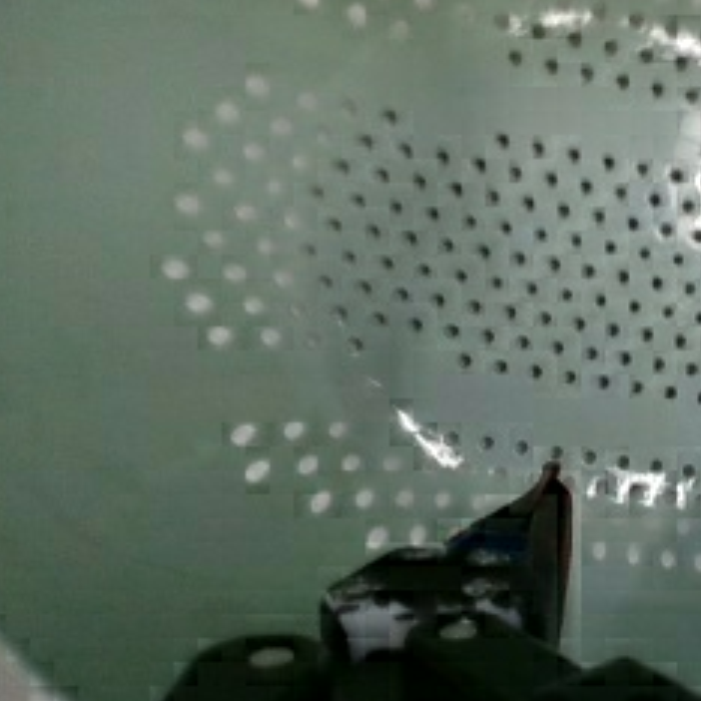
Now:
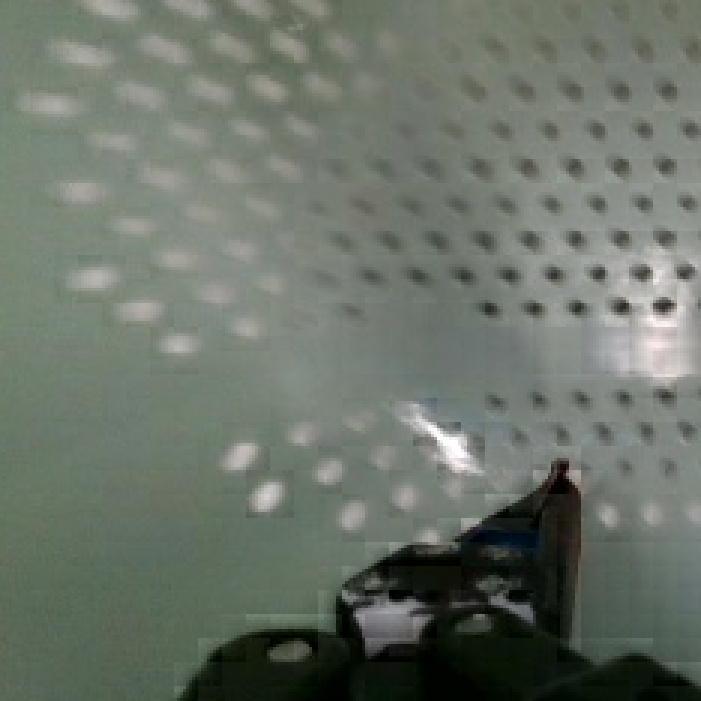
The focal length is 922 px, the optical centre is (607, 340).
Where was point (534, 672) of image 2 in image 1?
on the gripper
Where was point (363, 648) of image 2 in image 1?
on the gripper
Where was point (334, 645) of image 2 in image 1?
on the gripper
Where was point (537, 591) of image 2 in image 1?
on the gripper
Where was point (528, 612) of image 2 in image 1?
on the gripper
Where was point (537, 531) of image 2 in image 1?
on the gripper
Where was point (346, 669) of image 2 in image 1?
on the gripper
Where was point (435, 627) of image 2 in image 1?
on the gripper
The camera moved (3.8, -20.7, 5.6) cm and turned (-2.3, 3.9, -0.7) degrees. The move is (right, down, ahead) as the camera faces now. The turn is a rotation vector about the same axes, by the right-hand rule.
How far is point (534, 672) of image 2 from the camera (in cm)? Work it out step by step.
Match in image 1: it moves with the camera, so can't triangulate
Depth ≈ 9.5 cm
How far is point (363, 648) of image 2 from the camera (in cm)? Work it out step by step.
Match in image 1: it moves with the camera, so can't triangulate
Depth ≈ 10.7 cm
